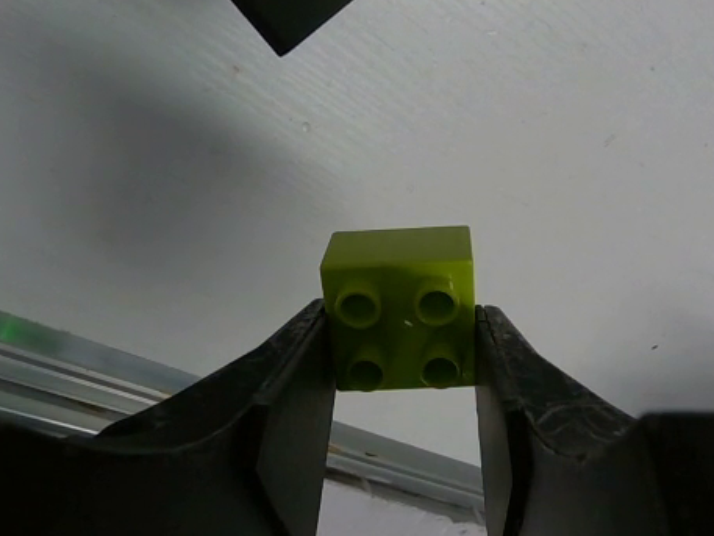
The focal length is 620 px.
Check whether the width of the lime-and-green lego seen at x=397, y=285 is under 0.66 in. No.
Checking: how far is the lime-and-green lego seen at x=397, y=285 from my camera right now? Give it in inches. About 4.9 in from the camera.
